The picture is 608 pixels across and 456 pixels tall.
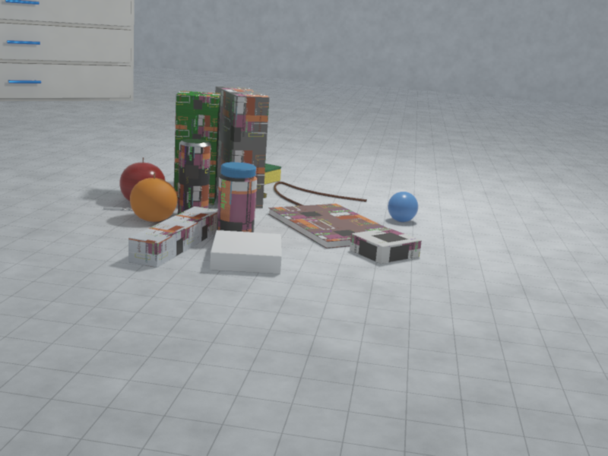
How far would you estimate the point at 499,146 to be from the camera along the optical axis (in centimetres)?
237.0

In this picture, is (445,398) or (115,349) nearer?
(445,398)

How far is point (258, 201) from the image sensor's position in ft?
4.511

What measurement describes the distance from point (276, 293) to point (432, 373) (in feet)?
0.868

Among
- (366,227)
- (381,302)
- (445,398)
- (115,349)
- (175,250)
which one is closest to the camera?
(445,398)

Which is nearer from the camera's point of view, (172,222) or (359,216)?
(172,222)

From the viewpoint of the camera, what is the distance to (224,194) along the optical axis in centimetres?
115.0

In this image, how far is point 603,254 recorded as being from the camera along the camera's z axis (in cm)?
124.8

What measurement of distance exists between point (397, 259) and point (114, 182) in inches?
25.94

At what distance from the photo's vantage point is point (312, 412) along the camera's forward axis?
67.8cm

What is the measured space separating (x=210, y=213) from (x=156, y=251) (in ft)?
0.585

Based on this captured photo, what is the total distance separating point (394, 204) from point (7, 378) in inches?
31.53

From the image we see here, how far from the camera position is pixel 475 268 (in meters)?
1.125

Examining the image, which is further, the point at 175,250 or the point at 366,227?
the point at 366,227

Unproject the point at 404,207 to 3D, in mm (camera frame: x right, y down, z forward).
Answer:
(182, -36, 1328)

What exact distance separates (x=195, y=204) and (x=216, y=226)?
0.080 m

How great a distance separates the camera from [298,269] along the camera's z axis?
106.1 centimetres

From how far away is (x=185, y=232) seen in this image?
43.10 inches

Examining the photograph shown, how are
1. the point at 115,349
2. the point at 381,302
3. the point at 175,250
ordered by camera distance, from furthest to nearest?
the point at 175,250 > the point at 381,302 > the point at 115,349

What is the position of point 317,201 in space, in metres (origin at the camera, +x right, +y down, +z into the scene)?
(0.027, -0.052, 1.465)

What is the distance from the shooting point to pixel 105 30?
2673 mm

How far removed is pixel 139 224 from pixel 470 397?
2.242 feet

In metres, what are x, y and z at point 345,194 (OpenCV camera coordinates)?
(0.087, -0.071, 1.548)
